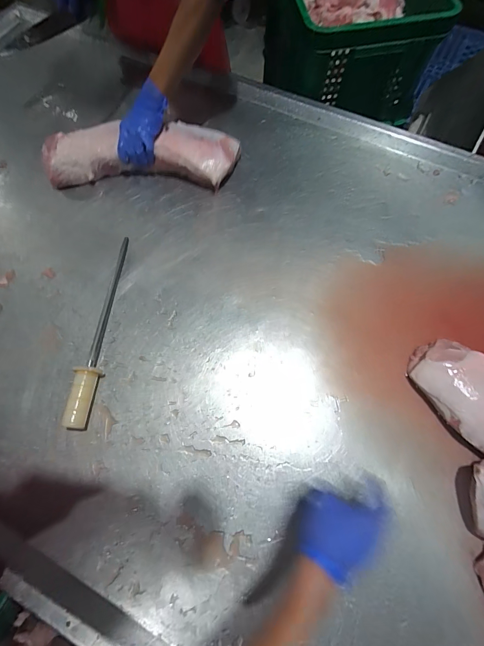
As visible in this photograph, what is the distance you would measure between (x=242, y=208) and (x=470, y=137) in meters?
0.928

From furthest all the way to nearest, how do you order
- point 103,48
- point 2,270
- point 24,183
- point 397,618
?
1. point 103,48
2. point 24,183
3. point 2,270
4. point 397,618

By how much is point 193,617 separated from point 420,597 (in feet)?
1.140

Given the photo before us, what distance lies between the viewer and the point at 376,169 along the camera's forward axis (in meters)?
0.759

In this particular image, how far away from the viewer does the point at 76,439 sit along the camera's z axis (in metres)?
0.534

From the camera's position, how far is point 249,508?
501 millimetres

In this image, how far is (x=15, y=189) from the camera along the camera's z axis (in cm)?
76.3

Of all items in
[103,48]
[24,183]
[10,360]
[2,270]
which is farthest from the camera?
[103,48]

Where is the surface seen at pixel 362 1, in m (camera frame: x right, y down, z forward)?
(0.373, -0.999, 0.946)

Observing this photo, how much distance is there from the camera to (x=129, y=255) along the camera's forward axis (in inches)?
26.31

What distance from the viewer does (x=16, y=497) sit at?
1.665ft

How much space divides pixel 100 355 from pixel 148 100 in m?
0.557

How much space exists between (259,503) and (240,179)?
0.687 meters

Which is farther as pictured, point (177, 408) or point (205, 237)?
point (205, 237)

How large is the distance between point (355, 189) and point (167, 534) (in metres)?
0.818

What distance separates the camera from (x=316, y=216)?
715mm

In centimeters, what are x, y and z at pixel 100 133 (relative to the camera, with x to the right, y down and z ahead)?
(-32.4, -43.4, 69.6)

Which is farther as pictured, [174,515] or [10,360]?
[10,360]

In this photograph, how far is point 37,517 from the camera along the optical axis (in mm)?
498

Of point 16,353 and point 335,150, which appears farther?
point 335,150

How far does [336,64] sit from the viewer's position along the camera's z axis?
0.775 m

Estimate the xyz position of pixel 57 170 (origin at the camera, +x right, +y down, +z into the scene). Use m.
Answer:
(-0.430, -0.355, 0.707)

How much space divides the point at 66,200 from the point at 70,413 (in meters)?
0.524
